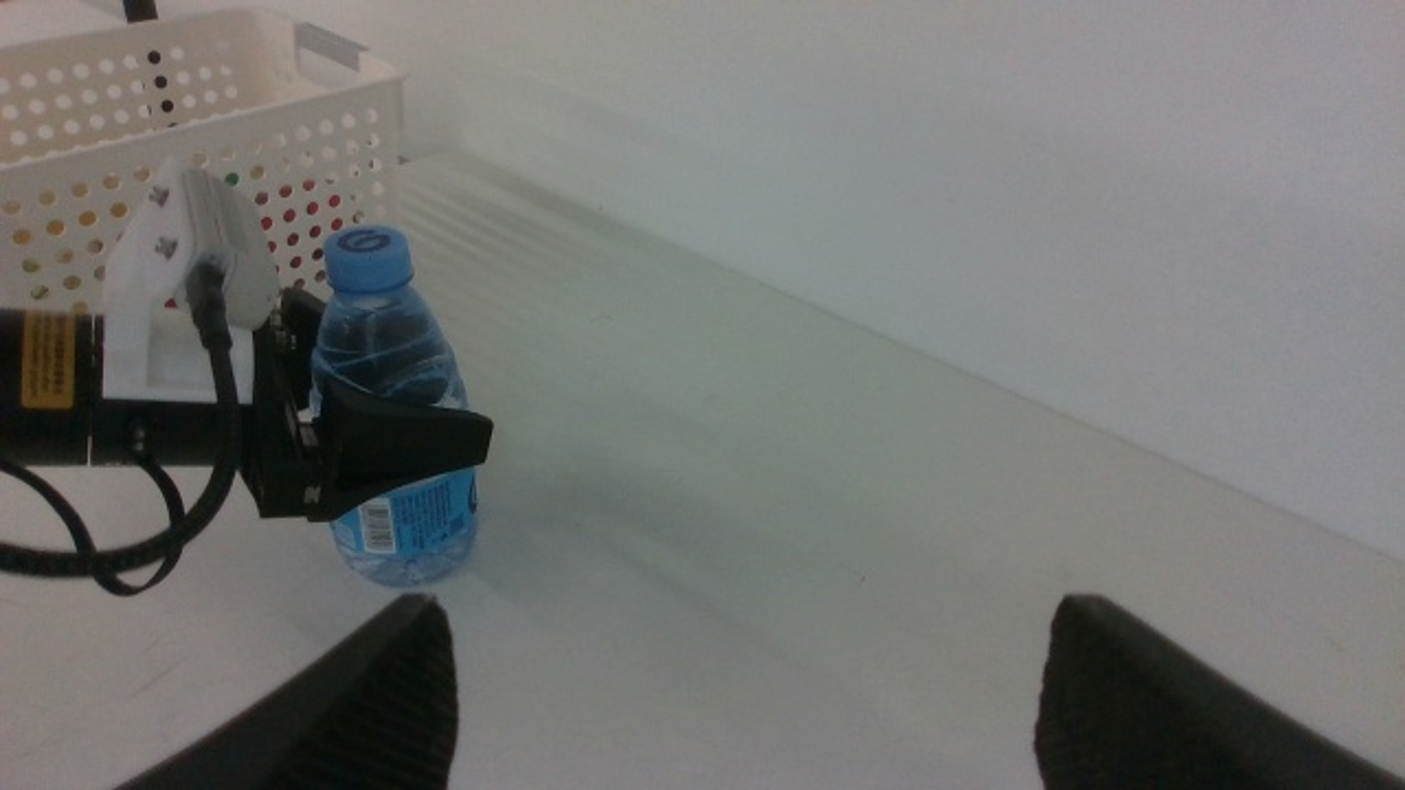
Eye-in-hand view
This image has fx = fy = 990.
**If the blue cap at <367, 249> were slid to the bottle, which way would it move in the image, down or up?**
down

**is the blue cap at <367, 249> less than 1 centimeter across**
no

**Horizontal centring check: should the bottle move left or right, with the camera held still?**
right

